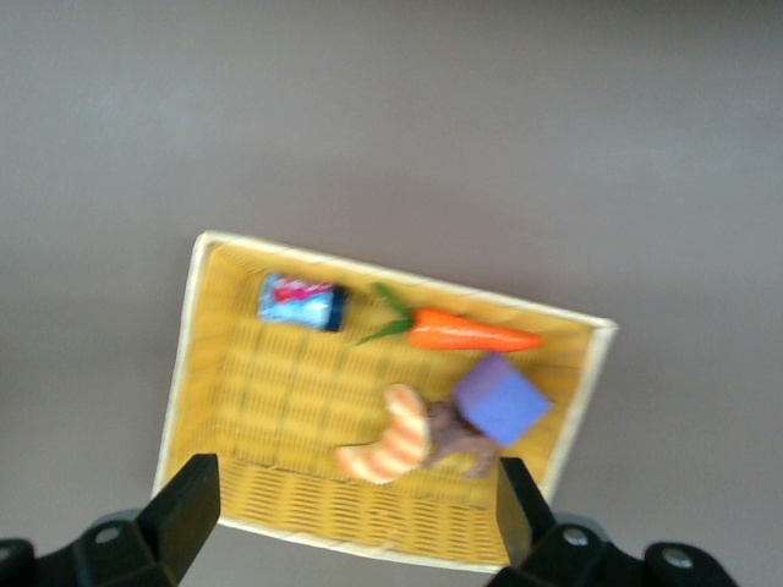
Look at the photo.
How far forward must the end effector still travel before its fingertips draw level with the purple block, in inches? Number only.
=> 11.1
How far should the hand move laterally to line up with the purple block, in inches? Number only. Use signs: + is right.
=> +4.6
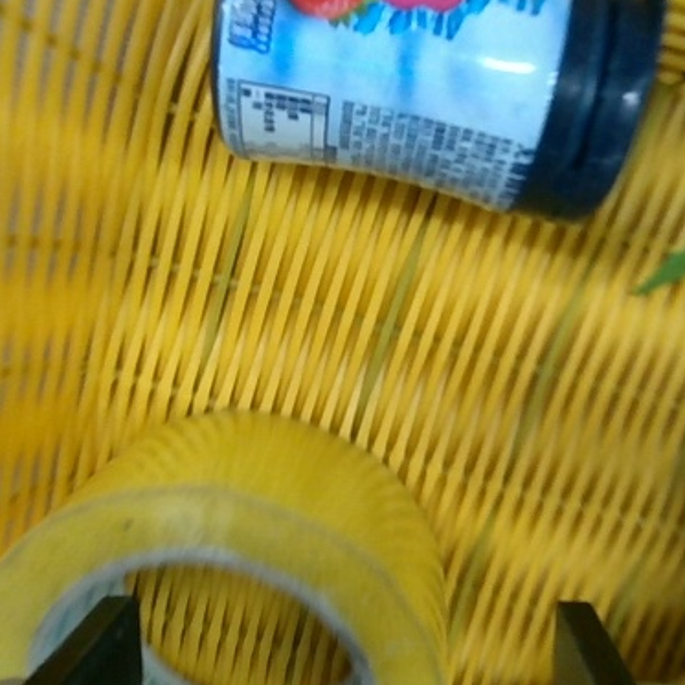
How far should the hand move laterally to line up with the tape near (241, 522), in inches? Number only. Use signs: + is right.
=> -0.9
